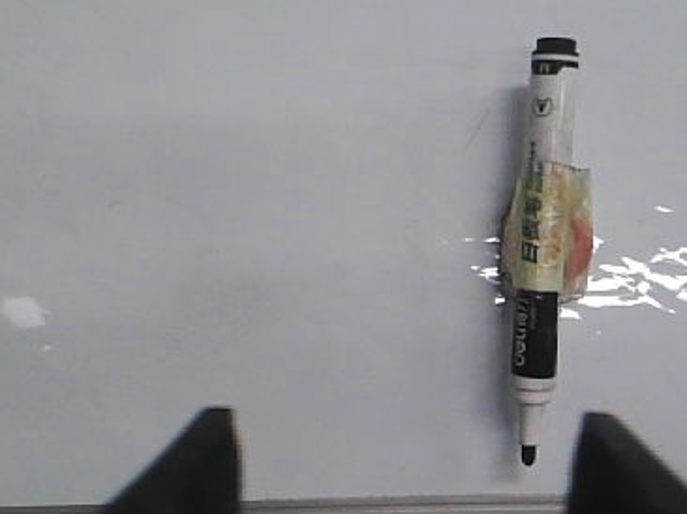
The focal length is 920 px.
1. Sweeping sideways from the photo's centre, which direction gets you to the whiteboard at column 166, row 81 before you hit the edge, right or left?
left
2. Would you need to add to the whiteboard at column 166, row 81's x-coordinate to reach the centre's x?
yes
